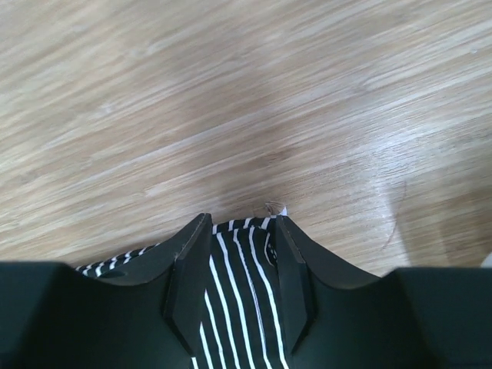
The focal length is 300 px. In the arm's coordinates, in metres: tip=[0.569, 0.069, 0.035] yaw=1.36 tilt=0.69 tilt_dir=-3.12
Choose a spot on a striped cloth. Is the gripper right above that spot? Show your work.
Striped cloth: pixel (241, 328)
Where the gripper would land: (247, 211)
Gap right in the image ≈ -0.001 m
Gap up in the image ≈ -0.068 m
Image right, in the arm's axes = (cos(yaw), sin(yaw)) = (cos(1.36), sin(1.36)) = (0.209, 0.978)
Image up, in the arm's axes = (-sin(yaw), cos(yaw)) = (-0.978, 0.209)
Move = gap right × image right + gap up × image up = -0.001 × (0.209, 0.978) + (-0.068) × (-0.978, 0.209) = (0.066, -0.015) m
Target = tip + move = (0.569, 0.069) + (0.066, -0.015) = (0.635, 0.054) m
Distance to move = √(0.066² + (-0.015)²) = 0.068 m
Lined up (within 0.02 m)? 0.068 ≥ 0.02, so no
